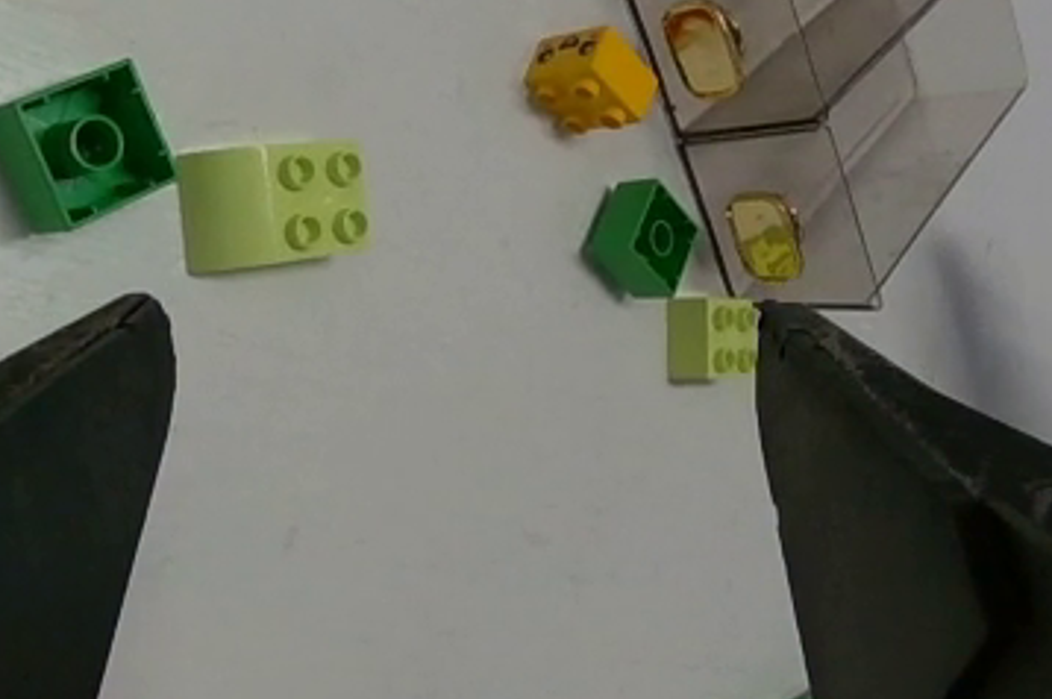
If you edit the photo so the yellow-green lego near x=265, y=207 and the dark green lego near x=83, y=154 trade places, would the yellow-green lego near x=265, y=207 then be on the right or left of the dark green lego near x=83, y=154?
A. right B. left
Answer:
B
For a person facing the camera, which one is on their left, the dark green lego near x=83, y=154 or the yellow-green lego near x=265, y=207?
A. the dark green lego B. the yellow-green lego
Answer:
B
